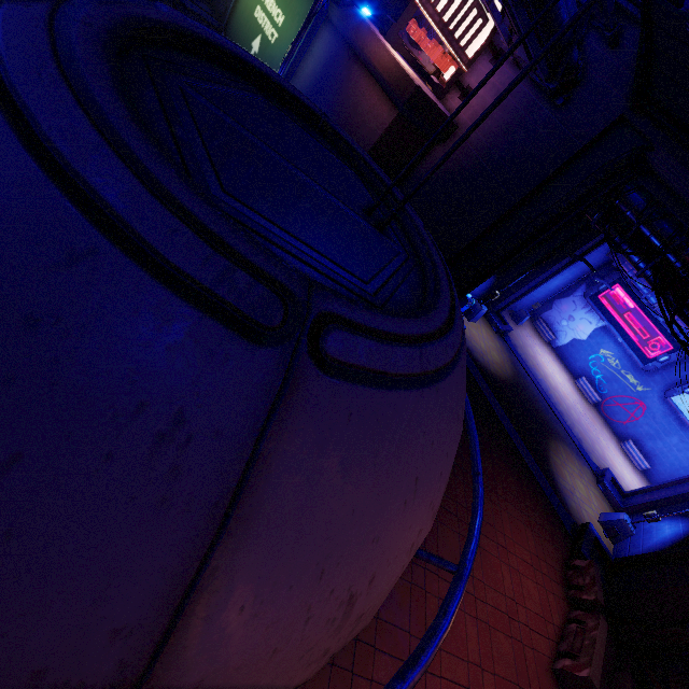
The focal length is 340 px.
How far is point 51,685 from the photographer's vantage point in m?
1.47

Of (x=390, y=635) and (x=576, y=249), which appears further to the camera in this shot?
(x=576, y=249)

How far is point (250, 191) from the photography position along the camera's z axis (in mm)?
2387

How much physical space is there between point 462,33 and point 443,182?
4.89 meters

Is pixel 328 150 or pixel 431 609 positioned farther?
pixel 431 609

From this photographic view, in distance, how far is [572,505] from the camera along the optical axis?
1512cm

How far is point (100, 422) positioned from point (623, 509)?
79.0 ft

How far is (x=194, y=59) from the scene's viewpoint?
299cm

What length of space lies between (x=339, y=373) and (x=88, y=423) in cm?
113

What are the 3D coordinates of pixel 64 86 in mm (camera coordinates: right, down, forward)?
(-1285, -1182, 1579)

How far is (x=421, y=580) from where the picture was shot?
7.77m

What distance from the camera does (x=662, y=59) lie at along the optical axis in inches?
349

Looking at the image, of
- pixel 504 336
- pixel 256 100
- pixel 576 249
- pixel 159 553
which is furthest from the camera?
pixel 504 336

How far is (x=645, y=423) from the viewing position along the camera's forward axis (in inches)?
1056

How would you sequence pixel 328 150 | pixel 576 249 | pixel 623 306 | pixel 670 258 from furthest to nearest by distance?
pixel 623 306 > pixel 576 249 > pixel 670 258 > pixel 328 150

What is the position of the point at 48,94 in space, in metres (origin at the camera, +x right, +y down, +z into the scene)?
(-1.32, -1.12, 1.54)

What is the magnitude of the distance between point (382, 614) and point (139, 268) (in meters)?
7.86

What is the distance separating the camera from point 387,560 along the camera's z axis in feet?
8.20

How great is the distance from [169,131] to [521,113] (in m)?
15.4

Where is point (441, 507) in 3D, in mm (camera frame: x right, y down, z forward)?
(2702, 4524, 9555)

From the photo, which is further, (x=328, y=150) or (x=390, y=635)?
(x=390, y=635)

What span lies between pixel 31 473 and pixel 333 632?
2099 mm

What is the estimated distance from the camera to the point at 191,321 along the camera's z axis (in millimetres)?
1513
